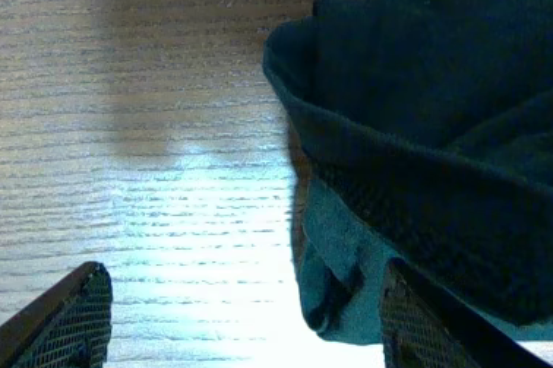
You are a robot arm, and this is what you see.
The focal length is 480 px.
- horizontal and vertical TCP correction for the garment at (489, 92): 76 mm to the right, 17 mm up
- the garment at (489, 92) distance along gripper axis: 58 mm
